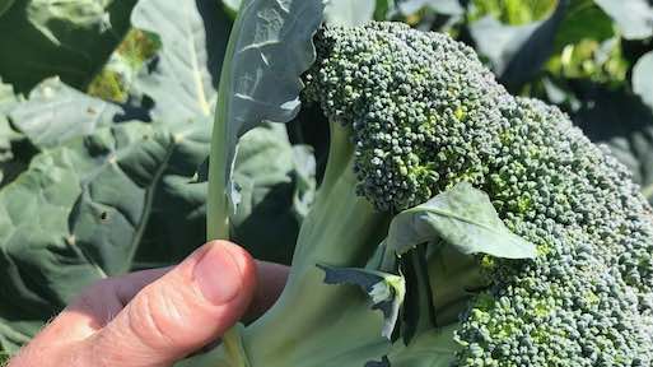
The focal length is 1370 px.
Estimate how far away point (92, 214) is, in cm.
54.4
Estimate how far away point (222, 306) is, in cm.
43.3
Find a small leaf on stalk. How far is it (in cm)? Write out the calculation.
Position in the image: (458, 226)
Opposite edges: (393, 218), (535, 246)
Size in pixels = √((535 − 393)² + (246 − 218)²) = 145 px
True size ≈ 4.2 cm
Distance = focal length × true size / size in pixels = 1370 × 4.2 / 145 = 39.7 cm
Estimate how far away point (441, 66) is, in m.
0.43
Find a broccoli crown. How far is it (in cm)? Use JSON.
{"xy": [545, 195], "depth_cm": 43.0}
